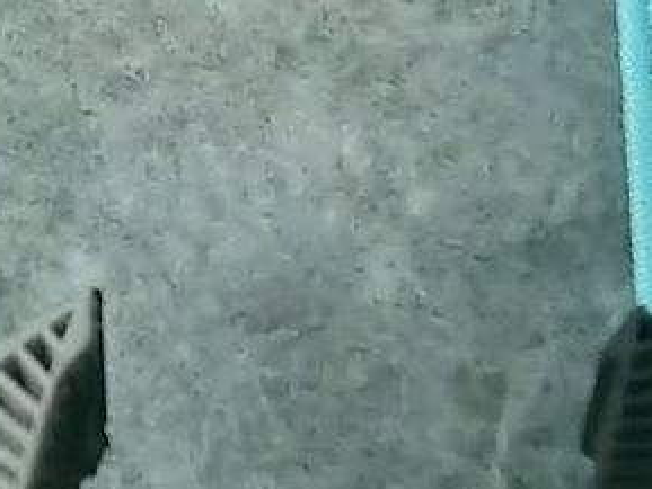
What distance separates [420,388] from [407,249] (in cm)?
2.7

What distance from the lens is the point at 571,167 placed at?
0.687 ft

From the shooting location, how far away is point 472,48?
0.710ft

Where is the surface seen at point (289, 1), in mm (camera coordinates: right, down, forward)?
(-8, -52, 216)

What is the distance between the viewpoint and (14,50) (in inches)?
8.11

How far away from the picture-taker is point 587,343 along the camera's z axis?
0.652 ft

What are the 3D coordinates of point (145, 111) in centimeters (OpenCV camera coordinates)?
(-3.7, -2.7, 20.5)

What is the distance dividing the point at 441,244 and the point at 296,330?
33 millimetres

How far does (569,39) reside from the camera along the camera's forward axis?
218 millimetres

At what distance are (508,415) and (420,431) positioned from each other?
1.6 centimetres

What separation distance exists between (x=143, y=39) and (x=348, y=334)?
7.5 cm

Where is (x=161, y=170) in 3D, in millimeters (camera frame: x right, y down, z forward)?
(-33, -15, 203)

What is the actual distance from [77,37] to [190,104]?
0.028m

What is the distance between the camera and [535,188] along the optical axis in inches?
8.19

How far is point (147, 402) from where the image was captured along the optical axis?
0.191 meters

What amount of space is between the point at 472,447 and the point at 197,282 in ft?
0.196

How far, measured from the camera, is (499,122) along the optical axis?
0.212m

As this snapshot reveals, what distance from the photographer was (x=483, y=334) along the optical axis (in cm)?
19.9
